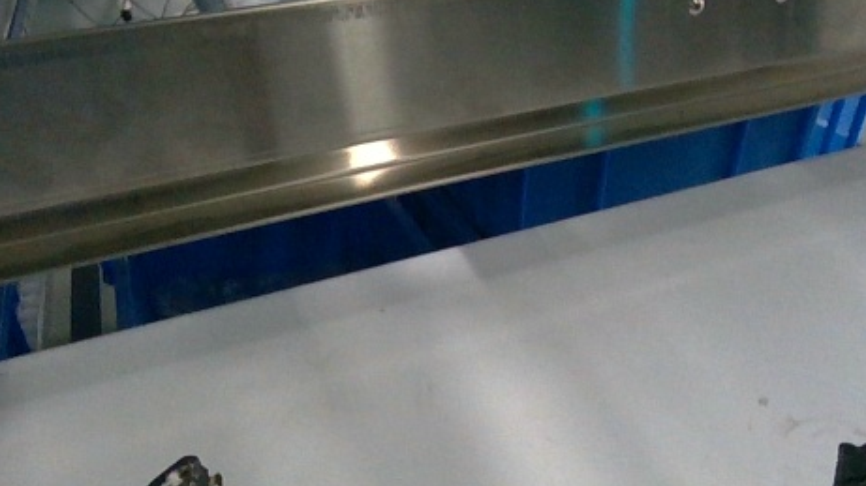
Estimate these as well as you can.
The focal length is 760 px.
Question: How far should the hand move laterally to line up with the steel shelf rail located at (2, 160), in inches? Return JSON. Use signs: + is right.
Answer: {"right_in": -7.3}

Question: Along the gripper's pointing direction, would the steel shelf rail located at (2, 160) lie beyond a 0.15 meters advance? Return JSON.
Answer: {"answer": true}

